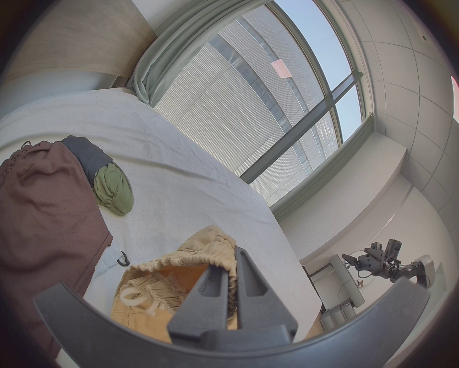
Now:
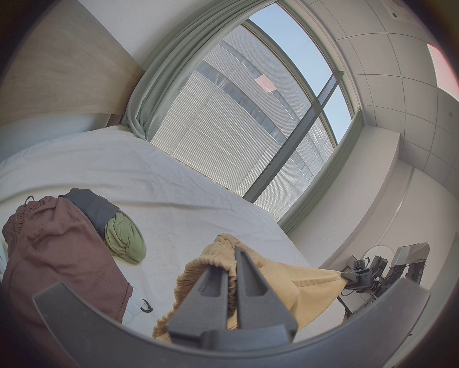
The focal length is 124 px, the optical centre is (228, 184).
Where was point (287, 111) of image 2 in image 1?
[298, 101]
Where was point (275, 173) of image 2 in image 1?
[276, 158]
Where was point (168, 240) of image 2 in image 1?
[158, 199]
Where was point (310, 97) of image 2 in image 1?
[324, 90]
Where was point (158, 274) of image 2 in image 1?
[142, 229]
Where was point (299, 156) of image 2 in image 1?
[302, 149]
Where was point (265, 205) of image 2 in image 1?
[260, 191]
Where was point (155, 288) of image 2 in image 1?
[136, 242]
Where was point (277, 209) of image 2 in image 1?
[271, 198]
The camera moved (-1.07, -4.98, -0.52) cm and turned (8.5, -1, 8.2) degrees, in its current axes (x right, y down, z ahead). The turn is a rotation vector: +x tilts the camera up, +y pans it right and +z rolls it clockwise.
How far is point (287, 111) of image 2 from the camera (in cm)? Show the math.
In image 1: (298, 101)
Lens distortion: too large to triangulate
Depth by eye ≈ 132.3 cm
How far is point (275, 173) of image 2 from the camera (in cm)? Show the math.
In image 1: (276, 158)
Lens distortion: small
Corrected for the turn = (276, 158) rotated by (-8.5, 1, -8.2) degrees = (274, 170)
Shift in y = 170 - 173 = -3 px, too small to triangulate
Depth by eye ≈ 149.1 cm
